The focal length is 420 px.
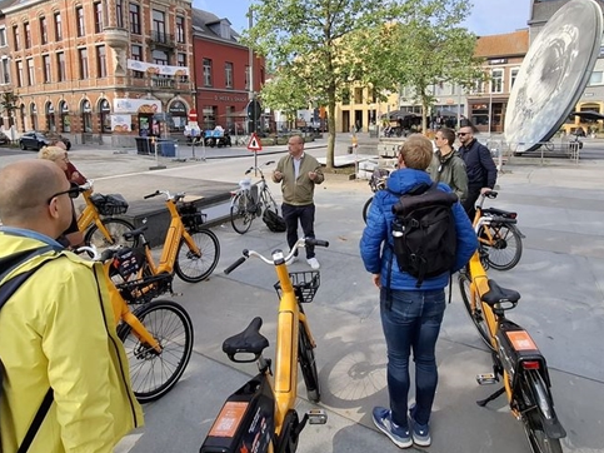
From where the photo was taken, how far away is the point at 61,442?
4.55 ft

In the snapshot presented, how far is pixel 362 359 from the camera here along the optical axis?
11.7 ft

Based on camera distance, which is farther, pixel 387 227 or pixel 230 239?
pixel 230 239

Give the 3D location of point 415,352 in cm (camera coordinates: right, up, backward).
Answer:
(68, -74, -258)

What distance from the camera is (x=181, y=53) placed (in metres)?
33.7

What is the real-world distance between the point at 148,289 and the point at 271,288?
1.75 meters

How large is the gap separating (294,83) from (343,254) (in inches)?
335

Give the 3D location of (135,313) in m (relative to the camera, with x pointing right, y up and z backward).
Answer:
(-1.24, -0.64, -3.18)

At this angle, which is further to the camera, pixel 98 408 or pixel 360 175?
pixel 360 175

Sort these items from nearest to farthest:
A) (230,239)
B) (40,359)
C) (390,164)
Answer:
(40,359) → (230,239) → (390,164)

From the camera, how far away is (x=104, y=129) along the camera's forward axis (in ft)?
103

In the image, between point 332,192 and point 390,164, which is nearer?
point 332,192

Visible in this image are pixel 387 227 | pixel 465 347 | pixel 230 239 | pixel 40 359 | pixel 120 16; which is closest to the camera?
pixel 40 359

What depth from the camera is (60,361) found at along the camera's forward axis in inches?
49.9

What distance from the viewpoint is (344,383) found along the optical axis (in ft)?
10.8

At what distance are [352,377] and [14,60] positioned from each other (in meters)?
44.8

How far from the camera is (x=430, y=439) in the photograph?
8.82 ft

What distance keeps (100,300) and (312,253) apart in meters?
2.89

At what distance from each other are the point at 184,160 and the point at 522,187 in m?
15.0

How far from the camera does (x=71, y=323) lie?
4.18 ft

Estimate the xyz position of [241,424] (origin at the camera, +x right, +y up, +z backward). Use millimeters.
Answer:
(-250, -822, -1824)

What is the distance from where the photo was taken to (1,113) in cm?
3938

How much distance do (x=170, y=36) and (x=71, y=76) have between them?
825cm
